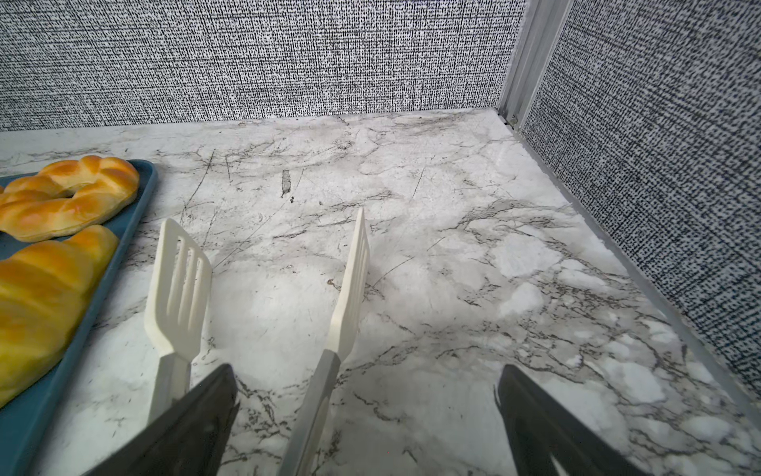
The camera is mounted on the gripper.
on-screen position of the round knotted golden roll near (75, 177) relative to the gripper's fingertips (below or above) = above
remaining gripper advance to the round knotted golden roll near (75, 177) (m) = 0.196
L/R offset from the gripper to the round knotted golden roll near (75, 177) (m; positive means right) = -0.286
